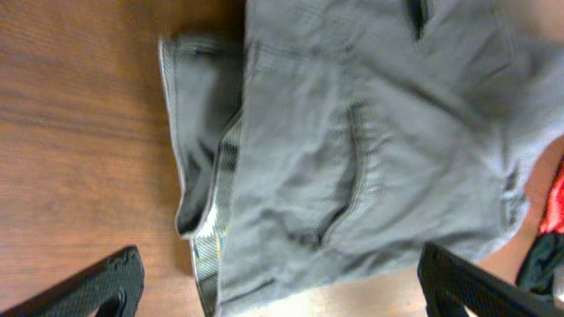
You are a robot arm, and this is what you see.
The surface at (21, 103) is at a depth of 14 cm.
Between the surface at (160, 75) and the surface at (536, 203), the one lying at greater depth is the surface at (536, 203).
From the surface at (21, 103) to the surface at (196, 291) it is 16 cm.
